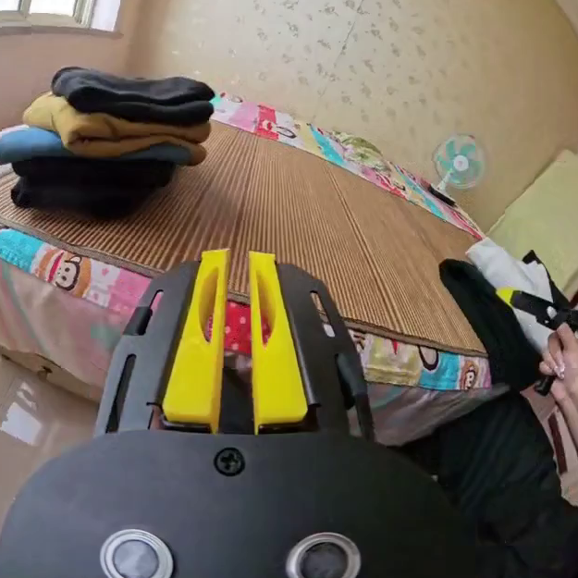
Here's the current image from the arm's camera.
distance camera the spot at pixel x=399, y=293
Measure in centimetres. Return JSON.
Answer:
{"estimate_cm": 63.3}
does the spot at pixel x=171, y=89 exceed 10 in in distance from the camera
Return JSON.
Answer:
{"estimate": true}
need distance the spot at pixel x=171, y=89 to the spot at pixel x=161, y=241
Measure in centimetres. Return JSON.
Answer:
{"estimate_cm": 30.4}
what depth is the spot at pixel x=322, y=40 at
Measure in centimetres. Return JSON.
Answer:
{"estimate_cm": 147.4}
